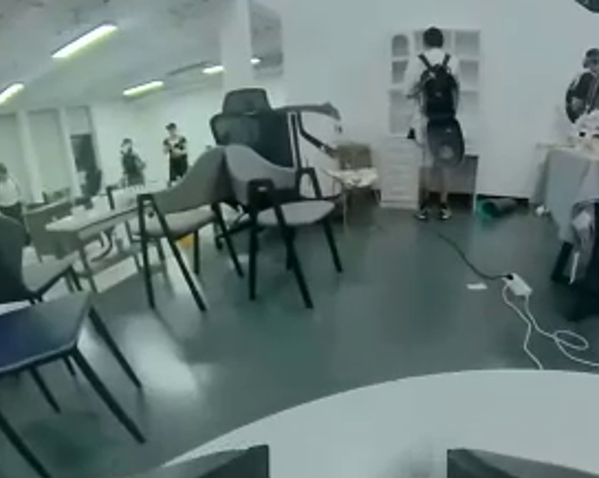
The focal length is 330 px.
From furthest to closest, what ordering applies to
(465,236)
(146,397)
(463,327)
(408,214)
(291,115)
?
(408,214), (291,115), (465,236), (463,327), (146,397)

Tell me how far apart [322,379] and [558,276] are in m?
1.61

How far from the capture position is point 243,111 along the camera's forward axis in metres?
2.41

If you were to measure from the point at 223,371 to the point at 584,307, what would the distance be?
178.3 cm

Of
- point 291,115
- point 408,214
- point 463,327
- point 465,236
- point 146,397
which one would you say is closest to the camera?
point 146,397

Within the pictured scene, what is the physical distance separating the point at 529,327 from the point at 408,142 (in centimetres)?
271.0

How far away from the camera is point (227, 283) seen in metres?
2.14

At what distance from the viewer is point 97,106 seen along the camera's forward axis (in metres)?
5.19

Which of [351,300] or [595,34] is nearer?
[351,300]

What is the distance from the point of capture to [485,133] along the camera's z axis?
3.54 meters

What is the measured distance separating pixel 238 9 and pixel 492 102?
9.979 feet

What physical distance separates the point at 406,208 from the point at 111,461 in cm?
356.5

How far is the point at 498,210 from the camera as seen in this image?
3309 mm

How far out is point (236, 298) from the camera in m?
1.90

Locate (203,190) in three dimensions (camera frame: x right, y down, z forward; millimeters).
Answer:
(-481, -246, 1684)

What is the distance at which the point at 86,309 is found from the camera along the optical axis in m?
0.96

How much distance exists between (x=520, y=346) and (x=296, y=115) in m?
2.64

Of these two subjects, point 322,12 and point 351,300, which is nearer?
point 351,300

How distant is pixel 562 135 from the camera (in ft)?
10.57

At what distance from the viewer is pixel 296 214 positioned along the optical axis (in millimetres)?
1726

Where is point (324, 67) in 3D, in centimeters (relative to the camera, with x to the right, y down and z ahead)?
(27.3, -218.2, 405.5)

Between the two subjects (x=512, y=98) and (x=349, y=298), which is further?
(x=512, y=98)

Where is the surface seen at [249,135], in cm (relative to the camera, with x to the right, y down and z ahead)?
(-37.8, -77.6, 250.4)
